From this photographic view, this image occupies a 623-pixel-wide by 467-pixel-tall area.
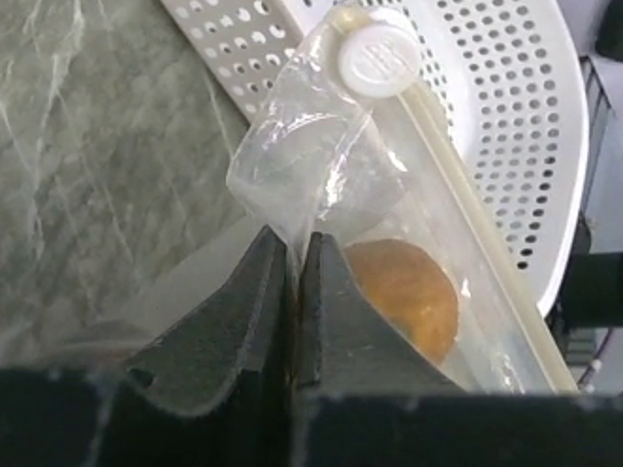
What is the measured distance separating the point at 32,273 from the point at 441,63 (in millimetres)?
337

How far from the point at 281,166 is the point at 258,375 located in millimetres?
69

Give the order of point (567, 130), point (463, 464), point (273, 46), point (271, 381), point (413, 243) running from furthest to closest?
point (567, 130) → point (273, 46) → point (413, 243) → point (271, 381) → point (463, 464)

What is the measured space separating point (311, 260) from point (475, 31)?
1.388 ft

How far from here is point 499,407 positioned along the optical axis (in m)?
0.033

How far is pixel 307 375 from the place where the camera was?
8.2cm

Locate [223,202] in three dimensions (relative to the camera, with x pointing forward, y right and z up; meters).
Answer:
(0.356, -0.042, 0.016)

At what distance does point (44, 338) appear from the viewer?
28.1 cm

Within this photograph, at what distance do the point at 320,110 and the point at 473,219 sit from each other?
1.52 inches

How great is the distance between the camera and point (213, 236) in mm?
348

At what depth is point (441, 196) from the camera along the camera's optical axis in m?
0.149

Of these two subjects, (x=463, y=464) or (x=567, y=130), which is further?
(x=567, y=130)

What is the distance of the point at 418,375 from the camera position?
0.263 ft

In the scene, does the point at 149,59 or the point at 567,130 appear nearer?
the point at 149,59

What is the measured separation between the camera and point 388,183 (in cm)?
14.9

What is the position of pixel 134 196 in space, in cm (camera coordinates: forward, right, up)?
(31.6, -7.5, 1.6)

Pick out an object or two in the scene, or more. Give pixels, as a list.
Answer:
- zipper (477, 208)

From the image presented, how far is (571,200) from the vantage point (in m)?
0.466
